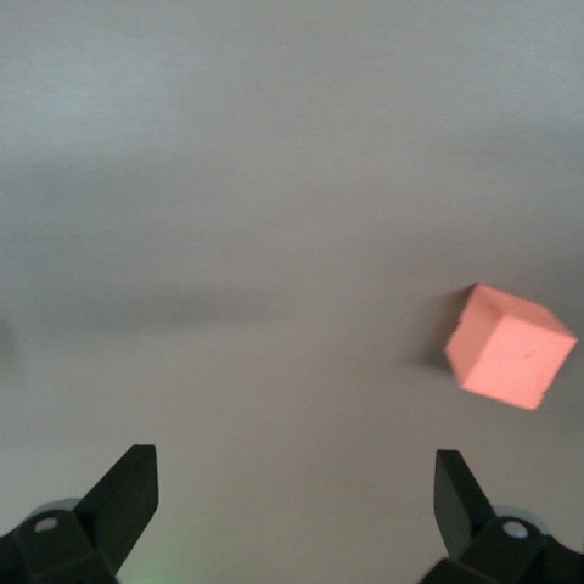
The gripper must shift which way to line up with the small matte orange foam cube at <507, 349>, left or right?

right

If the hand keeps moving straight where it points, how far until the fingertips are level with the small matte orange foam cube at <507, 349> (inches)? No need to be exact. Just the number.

7

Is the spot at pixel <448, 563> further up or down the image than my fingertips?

down

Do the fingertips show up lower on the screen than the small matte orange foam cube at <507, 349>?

yes

